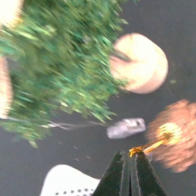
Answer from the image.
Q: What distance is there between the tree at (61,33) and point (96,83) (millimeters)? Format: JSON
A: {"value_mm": 48}
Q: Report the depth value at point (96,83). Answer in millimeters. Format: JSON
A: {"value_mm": 191}
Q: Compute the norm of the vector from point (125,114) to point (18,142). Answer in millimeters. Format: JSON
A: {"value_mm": 327}
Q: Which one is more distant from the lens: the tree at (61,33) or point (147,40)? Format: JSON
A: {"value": "point (147,40)"}
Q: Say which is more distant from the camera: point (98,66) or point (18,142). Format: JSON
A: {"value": "point (18,142)"}
